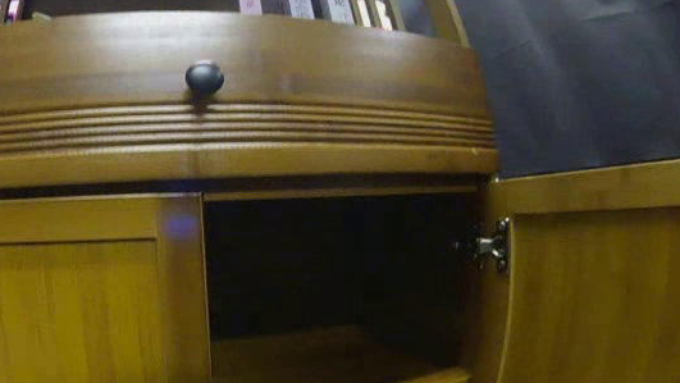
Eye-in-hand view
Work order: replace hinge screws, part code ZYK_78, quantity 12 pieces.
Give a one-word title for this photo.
Cabinet
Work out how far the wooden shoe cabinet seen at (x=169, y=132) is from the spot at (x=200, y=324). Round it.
6 in
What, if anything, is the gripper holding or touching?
No gripper is visible in the photo, and nothing is seen being held or touched.
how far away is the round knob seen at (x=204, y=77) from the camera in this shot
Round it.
10 in
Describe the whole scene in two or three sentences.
A brown wooden cabinet fills most of the view, with a drawer that has a dark round knob and ridged trim below it. Beneath the drawer, the left door is closed and the right door stands open on a metal hinge, showing a dark interior. A few upright items that look like books or binders are partly visible at the top, and dark fabric-like material is in the upper right.
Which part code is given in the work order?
The part code is ZYK_78.
